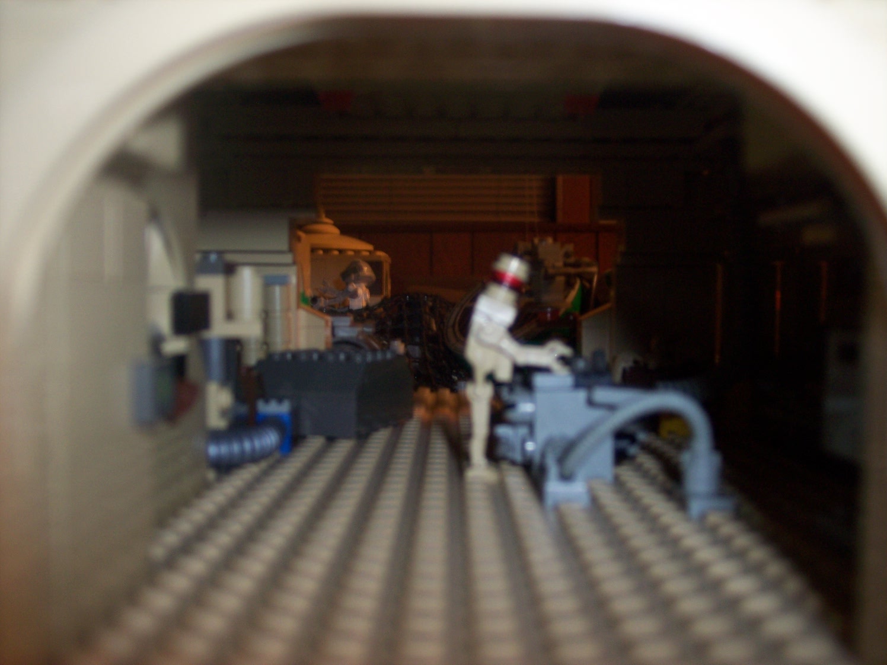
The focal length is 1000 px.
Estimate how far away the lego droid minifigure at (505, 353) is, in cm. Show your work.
Edges: (511, 255), (476, 473)
Actual span ≈ 4.7 cm
Span in pixels = √((511 - 476)² + (473 - 255)²) = 221 px
Depth = focal length · actual span / span in pixels = 1000 · 4.7 / 221 = 21.3 cm
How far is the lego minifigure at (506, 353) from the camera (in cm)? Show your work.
Edges: (512, 255), (473, 472)
Actual span ≈ 4.6 cm
Span in pixels = √((512 - 473)² + (472 - 255)²) = 220 px
Depth = focal length · actual span / span in pixels = 1000 · 4.6 / 220 = 20.9 cm
